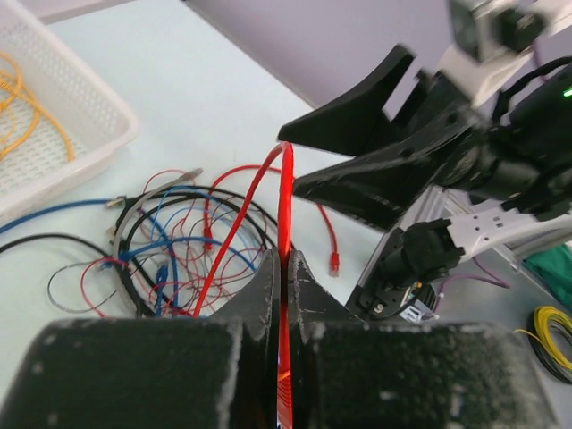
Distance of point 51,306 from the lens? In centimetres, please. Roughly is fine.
Around 40 centimeters.
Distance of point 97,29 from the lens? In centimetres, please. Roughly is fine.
Around 64 centimeters.
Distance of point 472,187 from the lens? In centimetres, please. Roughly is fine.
Around 29 centimeters.
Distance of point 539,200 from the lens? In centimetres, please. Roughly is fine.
Around 31 centimeters.
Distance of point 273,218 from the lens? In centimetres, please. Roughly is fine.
Around 58 centimeters.
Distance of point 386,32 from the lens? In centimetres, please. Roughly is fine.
Around 67 centimeters.
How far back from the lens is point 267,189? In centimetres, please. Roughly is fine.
Around 61 centimeters.
